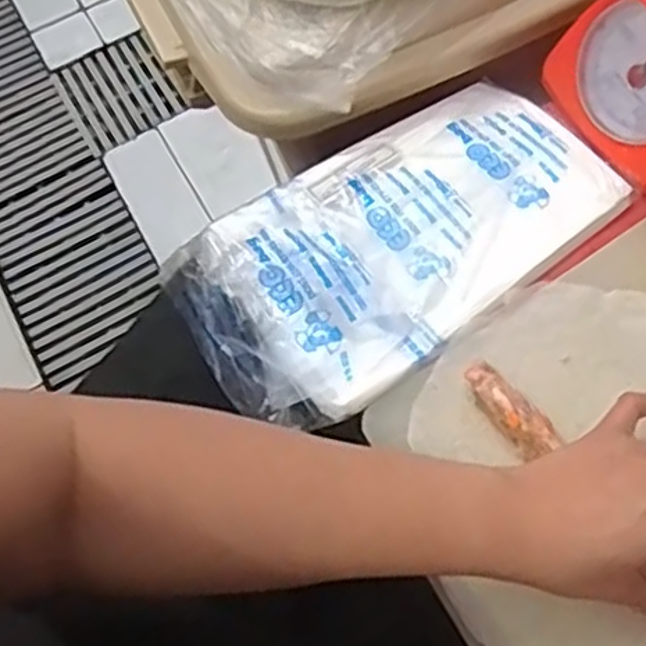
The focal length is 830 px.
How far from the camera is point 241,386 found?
543 mm

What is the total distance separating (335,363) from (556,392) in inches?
5.91

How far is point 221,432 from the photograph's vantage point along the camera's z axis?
406mm

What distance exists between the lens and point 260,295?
580mm

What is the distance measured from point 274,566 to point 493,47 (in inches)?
18.44

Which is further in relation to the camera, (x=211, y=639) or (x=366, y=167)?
(x=366, y=167)

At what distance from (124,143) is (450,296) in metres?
0.965

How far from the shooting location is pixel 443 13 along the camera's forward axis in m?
0.642

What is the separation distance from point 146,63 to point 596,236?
1.092m

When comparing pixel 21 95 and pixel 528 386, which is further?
pixel 21 95

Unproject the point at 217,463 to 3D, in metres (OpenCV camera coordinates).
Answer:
(-0.047, 0.063, 0.394)

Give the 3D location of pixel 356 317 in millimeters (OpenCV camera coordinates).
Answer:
(23, -4, 571)

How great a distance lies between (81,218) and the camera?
4.624 ft

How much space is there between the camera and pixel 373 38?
2.059 feet

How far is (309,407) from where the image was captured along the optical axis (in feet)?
1.850

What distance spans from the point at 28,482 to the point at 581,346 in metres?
0.352

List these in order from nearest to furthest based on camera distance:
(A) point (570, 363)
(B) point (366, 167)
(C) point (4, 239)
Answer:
1. (A) point (570, 363)
2. (B) point (366, 167)
3. (C) point (4, 239)

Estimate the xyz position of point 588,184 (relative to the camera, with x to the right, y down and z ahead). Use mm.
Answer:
(199, -104, 595)

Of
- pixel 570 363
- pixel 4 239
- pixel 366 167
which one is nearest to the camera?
pixel 570 363

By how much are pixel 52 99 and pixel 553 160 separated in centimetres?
110.1

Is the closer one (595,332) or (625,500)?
(625,500)

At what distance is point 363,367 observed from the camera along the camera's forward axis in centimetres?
56.5

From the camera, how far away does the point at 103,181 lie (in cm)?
139.8
